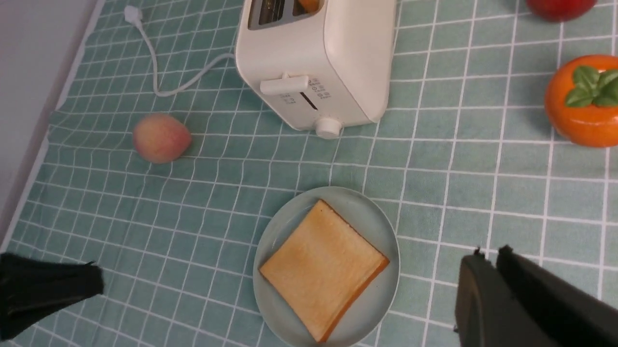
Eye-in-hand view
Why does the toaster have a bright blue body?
It's white, not blue.
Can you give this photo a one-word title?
Breakfast
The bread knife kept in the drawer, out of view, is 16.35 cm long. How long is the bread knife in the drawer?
The bread knife is 16.35 cm long.
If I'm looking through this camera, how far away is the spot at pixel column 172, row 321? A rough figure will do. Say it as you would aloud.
sixty-one centimetres
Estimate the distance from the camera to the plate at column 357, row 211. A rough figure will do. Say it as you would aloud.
fifty-two centimetres
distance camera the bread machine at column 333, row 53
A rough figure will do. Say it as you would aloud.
forty-two centimetres
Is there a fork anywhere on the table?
No, there isn't a fork in view.
